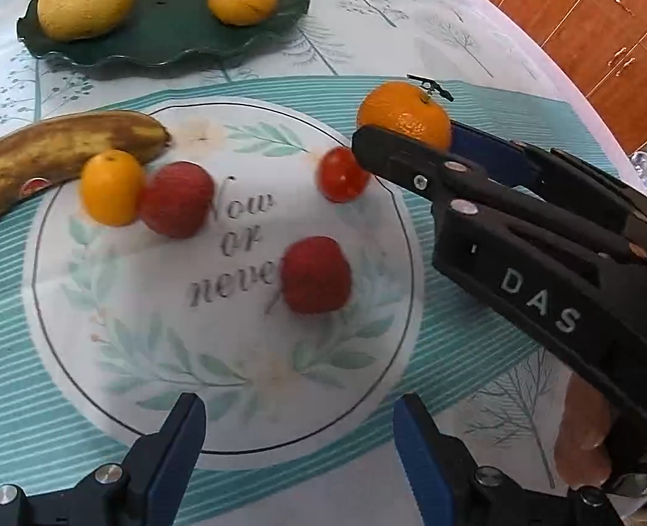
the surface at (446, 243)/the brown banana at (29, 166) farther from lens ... The brown banana at (29, 166).
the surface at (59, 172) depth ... 145 mm.
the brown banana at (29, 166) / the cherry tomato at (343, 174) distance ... 154 mm.
